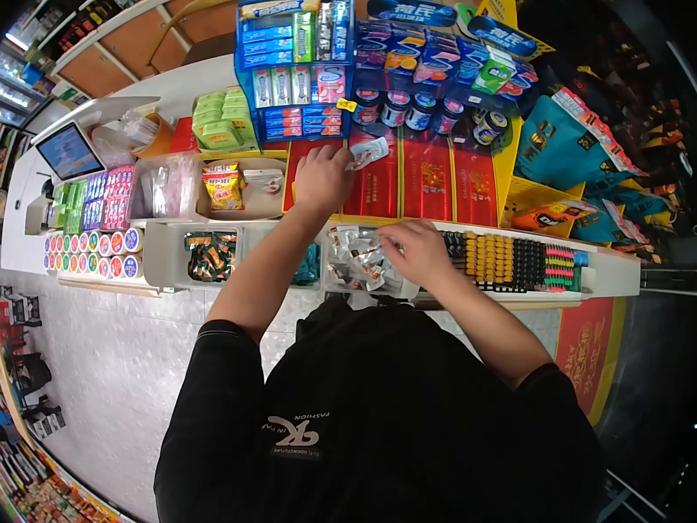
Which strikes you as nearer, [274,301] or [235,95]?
[274,301]

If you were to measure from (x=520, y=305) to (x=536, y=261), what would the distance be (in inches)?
4.83

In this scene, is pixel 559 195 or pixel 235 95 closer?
pixel 235 95

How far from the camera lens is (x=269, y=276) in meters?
0.32

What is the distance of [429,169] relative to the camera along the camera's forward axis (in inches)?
19.44

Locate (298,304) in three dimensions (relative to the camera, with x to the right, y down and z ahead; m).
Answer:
(-0.257, 0.219, 1.341)

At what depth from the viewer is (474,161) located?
49.8cm

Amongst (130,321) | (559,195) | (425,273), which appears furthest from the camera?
(130,321)

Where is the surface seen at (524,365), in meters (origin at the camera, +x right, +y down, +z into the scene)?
(0.242, 0.138, 0.286)

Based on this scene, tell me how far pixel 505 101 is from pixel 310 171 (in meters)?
0.42

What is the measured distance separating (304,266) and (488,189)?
472mm

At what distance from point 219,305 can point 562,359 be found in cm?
211.2

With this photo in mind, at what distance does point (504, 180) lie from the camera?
47.2 cm

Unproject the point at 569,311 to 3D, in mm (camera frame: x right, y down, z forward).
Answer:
(1535, 320, 1343)

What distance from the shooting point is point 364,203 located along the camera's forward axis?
480mm

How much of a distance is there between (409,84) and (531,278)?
1.525 feet

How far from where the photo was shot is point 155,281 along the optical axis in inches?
20.04

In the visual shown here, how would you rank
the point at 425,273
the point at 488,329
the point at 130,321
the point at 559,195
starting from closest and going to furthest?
the point at 488,329
the point at 425,273
the point at 559,195
the point at 130,321

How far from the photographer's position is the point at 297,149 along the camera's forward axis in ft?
1.57

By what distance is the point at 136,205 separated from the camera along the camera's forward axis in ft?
1.64

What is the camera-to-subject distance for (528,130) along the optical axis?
387 millimetres

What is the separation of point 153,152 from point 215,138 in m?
0.23
